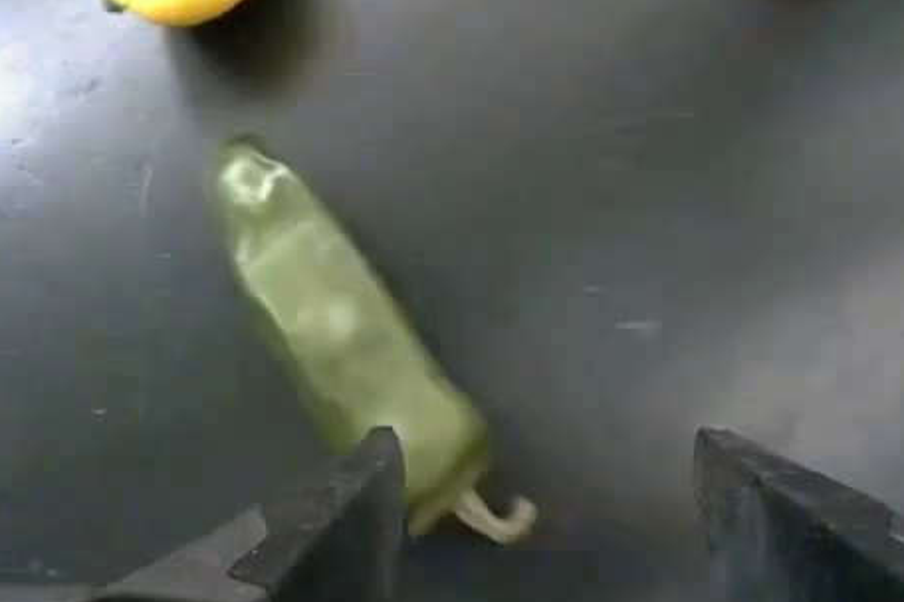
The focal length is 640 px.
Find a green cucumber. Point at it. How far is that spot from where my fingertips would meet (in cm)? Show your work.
Where the fingertips would meet: pixel (553, 454), depth ≈ 11.0 cm
Green cucumber: pixel (345, 345), depth ≈ 15.4 cm
Ahead = object depth - fingertip depth = 15.4 - 11.0 = 4.4 cm
Right of the fingertips ≈ -4.5 cm
Down from the fingertips ≈ -1.8 cm
Distance = √(ahead² + right² + down²) = √(4.4² + (-4.5)² + (-1.8)²) = 6.5 cm
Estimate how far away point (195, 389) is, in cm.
18.7
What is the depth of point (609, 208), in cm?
19.2
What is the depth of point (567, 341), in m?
0.18
